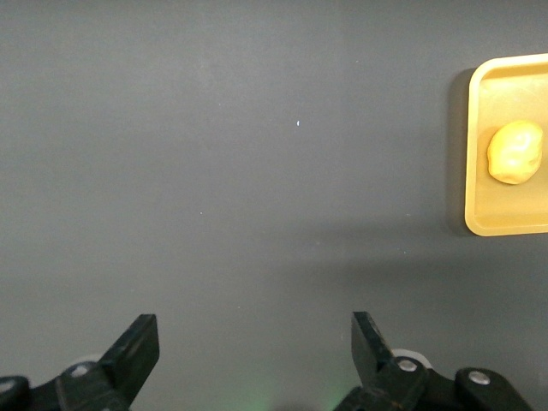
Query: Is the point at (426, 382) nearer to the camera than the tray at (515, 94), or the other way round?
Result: point at (426, 382)
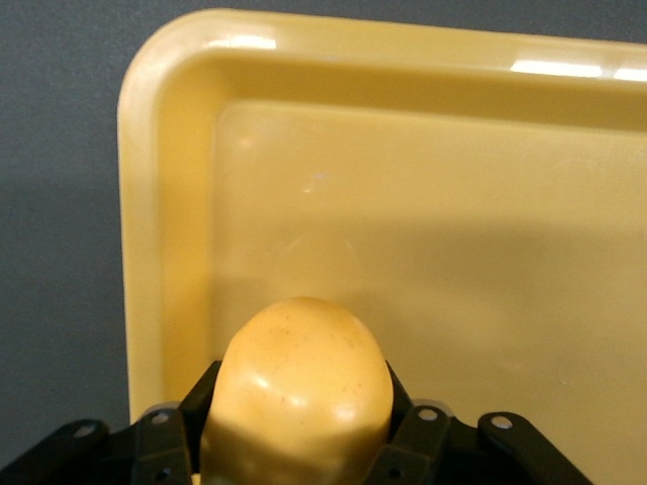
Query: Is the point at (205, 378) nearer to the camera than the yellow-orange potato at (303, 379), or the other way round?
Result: yellow-orange potato at (303, 379)
